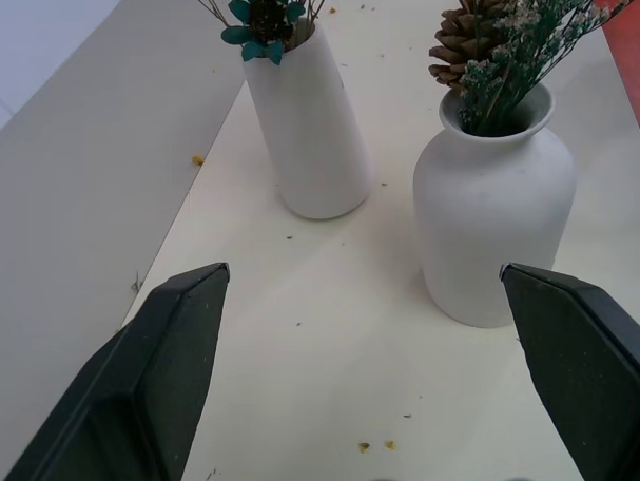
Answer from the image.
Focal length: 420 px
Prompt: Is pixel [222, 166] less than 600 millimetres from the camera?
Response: Yes

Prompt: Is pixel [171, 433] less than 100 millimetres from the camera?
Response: Yes

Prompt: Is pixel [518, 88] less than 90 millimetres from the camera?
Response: No

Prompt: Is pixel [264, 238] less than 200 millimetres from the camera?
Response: No

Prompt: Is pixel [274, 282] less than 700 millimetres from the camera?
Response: Yes

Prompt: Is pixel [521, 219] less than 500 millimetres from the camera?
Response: Yes

